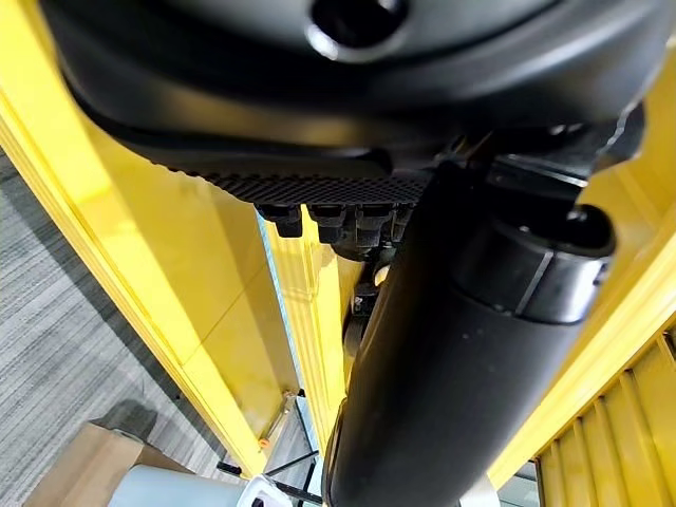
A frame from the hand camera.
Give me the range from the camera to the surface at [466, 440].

That's 2.8in.

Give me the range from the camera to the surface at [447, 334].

That's 2.4in.

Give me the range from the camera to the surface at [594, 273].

That's 2.0in.

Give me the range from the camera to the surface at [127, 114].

That's 2.3in.

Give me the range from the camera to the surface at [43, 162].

That's 20.2in.

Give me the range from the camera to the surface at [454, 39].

That's 1.7in.

